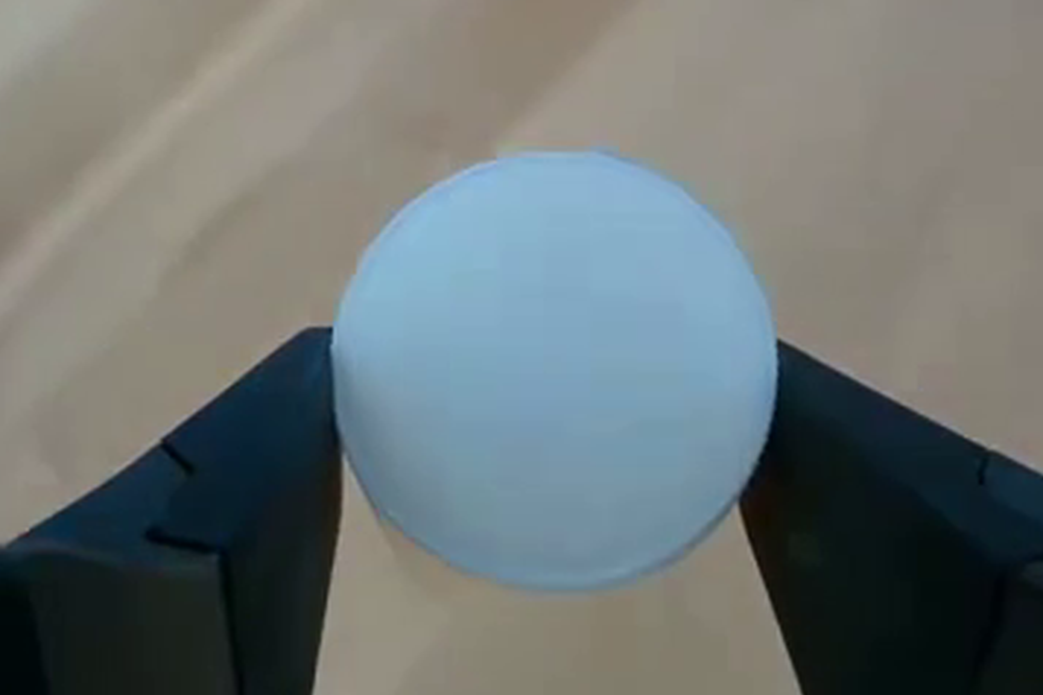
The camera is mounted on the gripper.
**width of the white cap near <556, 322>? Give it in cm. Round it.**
Roughly 4 cm.

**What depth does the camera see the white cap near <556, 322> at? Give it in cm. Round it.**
It's roughly 9 cm from the lens.

